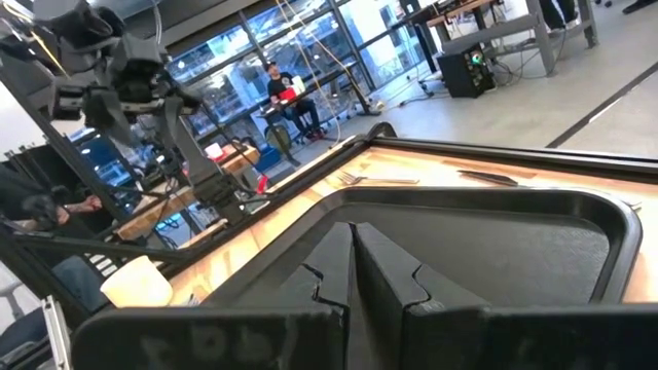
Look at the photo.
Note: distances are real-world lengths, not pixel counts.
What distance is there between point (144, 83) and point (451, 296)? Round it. ~54 cm
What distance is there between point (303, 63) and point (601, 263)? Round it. ~478 cm
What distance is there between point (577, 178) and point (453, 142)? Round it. ~22 cm
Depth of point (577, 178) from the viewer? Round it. ~36 cm
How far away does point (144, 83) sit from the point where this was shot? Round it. ~48 cm
